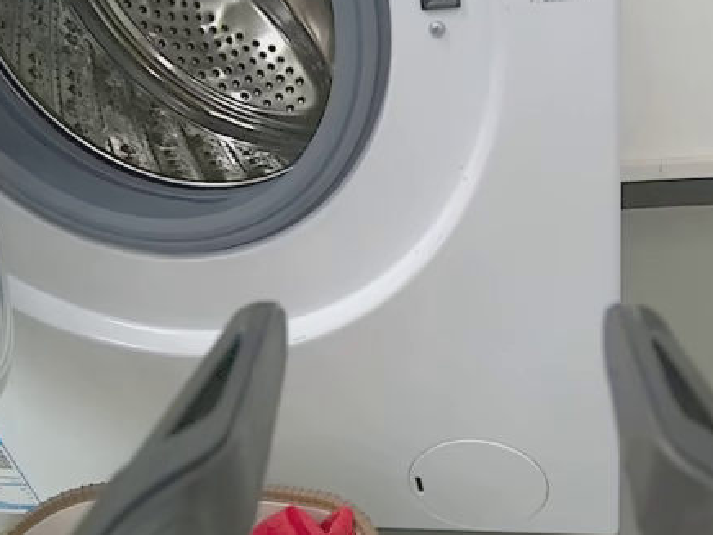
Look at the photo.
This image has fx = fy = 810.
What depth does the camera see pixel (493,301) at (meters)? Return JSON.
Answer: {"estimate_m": 0.544}
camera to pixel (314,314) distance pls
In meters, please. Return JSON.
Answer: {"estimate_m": 0.600}
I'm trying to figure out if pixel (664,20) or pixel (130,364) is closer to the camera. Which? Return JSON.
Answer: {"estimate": "pixel (130,364)"}
